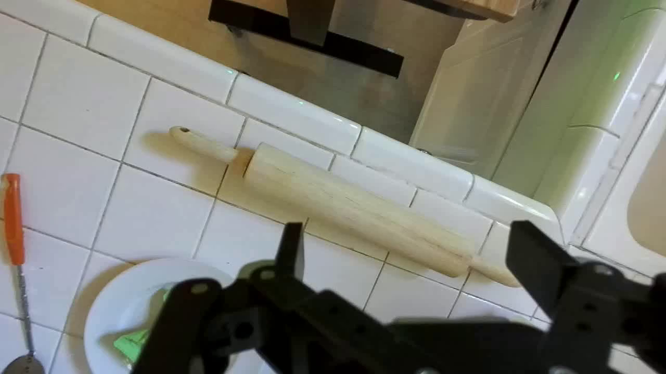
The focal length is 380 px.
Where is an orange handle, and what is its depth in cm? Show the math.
Location: (12, 195)
Edge pixels: (10, 173), (16, 265)
Size in pixels = √((16 − 10)² + (265 − 173)²) = 92 px
Real size ≈ 10.5 cm
Distance = focal length × real size / size in pixels = 380 × 10.5 / 92 = 43.4 cm
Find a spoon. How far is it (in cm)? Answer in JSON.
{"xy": [28, 360], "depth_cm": 46.9}
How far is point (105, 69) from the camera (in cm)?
42.7
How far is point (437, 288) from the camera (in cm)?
50.1
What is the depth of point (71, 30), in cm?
41.8
